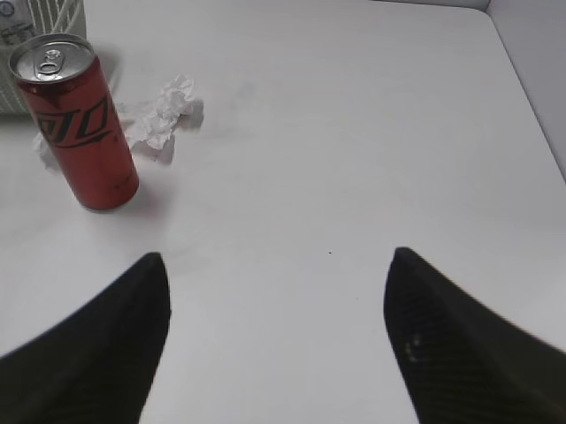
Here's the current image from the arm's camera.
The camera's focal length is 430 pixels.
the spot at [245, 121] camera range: 46.8 cm
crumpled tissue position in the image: [164, 109]
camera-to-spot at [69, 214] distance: 38.0 cm
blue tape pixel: not in this picture
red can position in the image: [75, 119]
